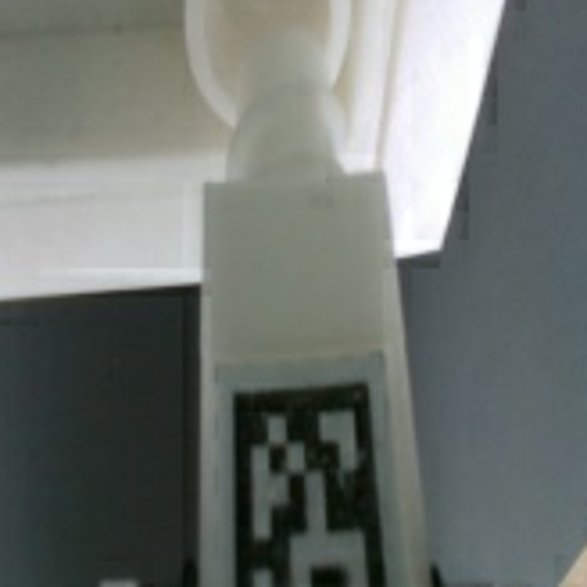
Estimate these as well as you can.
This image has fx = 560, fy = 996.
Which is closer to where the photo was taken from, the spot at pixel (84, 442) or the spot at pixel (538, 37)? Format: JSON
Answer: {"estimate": "spot at pixel (538, 37)"}
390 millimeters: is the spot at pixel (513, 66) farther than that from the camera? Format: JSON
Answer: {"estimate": false}
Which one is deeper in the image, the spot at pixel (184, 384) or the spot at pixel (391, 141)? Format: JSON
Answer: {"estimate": "spot at pixel (184, 384)"}
